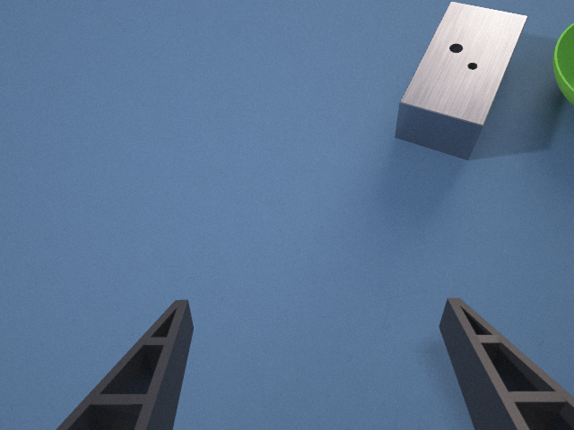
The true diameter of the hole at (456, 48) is 0.7 centimetres.
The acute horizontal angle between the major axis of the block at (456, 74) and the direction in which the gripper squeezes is 62°.
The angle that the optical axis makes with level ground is 63°.
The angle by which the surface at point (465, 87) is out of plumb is 90°.
